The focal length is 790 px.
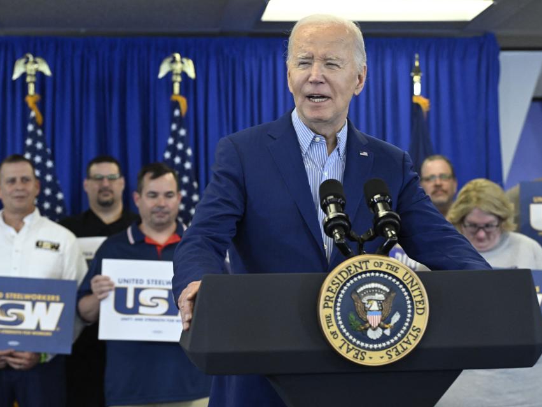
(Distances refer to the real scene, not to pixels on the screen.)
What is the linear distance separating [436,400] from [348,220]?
374 mm

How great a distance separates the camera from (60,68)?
6.93 meters

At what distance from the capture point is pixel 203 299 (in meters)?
1.35

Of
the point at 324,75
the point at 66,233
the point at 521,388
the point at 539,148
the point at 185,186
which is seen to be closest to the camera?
the point at 324,75

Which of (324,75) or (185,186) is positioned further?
(185,186)

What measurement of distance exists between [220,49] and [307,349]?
6033mm

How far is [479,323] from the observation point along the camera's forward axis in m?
1.40

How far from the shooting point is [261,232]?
1770 mm

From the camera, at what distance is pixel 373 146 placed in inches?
75.5

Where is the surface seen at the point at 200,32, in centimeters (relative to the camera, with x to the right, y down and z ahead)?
(-66, -159, 732)

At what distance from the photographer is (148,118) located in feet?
23.1

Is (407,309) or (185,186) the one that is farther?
(185,186)

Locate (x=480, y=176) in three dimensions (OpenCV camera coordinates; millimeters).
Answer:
(1901, -242, 7169)

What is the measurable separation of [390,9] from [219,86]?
1.66 meters

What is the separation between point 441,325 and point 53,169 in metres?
5.49

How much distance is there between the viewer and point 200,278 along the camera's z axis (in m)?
1.54

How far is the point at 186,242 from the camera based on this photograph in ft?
5.58

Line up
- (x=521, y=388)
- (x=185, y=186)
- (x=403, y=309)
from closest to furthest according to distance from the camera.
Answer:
1. (x=403, y=309)
2. (x=521, y=388)
3. (x=185, y=186)

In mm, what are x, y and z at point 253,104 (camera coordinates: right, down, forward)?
(-159, -894, 7139)

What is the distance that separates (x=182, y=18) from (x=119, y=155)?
1.34 meters

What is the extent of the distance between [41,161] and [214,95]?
1628mm

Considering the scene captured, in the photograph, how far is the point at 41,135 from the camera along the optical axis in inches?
257

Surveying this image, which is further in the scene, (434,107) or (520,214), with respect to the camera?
(434,107)
